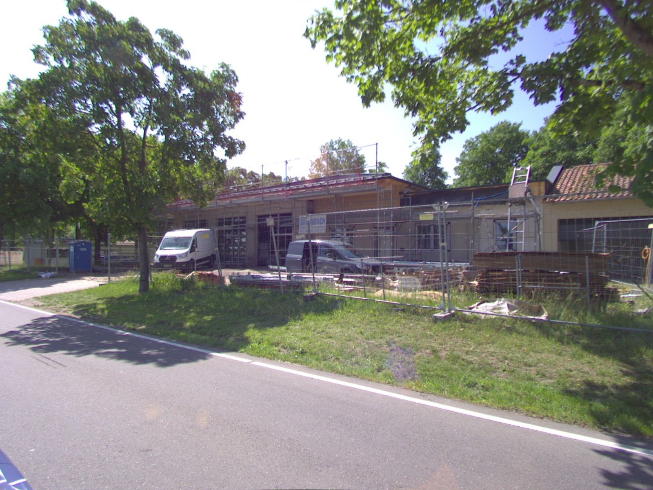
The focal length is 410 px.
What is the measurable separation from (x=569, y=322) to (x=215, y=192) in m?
11.4

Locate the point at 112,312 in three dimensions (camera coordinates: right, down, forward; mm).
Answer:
(-5588, 1718, 10347)

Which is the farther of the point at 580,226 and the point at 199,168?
the point at 580,226

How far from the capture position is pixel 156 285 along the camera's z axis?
43.9 feet

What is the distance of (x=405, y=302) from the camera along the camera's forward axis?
8130 mm

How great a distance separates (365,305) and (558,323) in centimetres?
337

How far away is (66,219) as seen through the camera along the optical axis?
2548 cm

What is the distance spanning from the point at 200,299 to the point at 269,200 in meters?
13.8

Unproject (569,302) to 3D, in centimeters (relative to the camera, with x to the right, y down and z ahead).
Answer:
(396, 92, 686)

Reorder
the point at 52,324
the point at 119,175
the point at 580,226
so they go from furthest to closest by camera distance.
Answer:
the point at 580,226
the point at 119,175
the point at 52,324

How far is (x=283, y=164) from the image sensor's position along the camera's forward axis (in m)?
23.6

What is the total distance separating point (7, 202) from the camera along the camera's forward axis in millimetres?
22583

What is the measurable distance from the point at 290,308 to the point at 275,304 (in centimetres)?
72

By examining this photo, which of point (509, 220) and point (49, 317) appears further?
point (509, 220)

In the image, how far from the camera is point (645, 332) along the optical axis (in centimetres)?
556

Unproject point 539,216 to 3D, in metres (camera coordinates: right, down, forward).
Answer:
(8.93, -1.18, 17.58)

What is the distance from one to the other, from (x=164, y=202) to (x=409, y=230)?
1369cm

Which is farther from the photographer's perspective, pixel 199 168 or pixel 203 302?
pixel 199 168

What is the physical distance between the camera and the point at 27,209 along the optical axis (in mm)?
21077

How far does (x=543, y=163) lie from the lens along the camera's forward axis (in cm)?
3414

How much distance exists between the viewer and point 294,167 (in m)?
23.0

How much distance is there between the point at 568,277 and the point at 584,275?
250mm

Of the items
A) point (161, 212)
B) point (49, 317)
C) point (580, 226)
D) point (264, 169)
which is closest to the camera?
point (49, 317)
